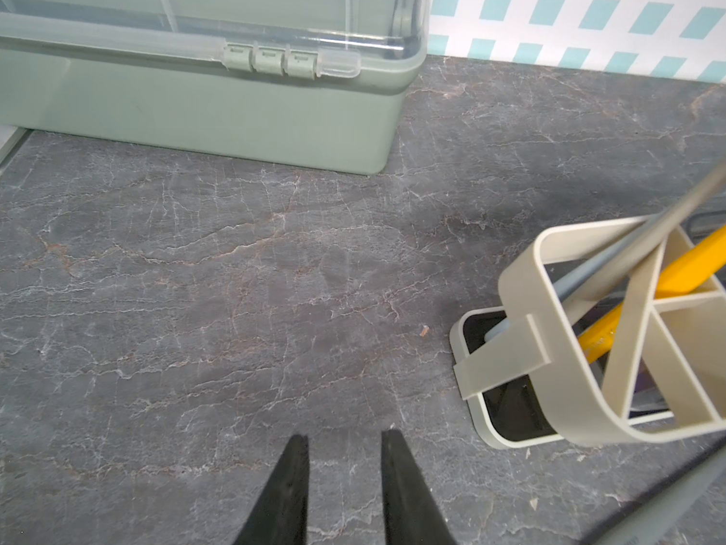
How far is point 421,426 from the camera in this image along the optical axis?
21.1cm

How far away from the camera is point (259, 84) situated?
0.21m

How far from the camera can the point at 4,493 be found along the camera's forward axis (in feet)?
0.57

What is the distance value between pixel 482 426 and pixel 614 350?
95 millimetres

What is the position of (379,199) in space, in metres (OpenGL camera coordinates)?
(0.014, 0.062, -0.291)

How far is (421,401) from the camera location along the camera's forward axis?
21.8 cm

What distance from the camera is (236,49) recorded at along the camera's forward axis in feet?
0.61

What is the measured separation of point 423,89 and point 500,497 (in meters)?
0.36

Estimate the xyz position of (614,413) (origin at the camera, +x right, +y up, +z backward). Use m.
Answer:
(0.082, -0.044, -0.113)

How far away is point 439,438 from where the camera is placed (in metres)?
0.21

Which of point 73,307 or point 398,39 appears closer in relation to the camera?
point 398,39

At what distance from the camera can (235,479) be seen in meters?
0.19

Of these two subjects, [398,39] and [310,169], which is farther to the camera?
[310,169]

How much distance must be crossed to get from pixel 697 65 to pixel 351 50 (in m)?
0.52

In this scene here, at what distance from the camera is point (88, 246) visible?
24.7cm

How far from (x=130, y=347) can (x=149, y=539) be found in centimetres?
10.8

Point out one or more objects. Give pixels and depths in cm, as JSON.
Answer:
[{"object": "table", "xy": [175, 287], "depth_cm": 23.8}]

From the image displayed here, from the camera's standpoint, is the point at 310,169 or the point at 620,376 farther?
the point at 310,169
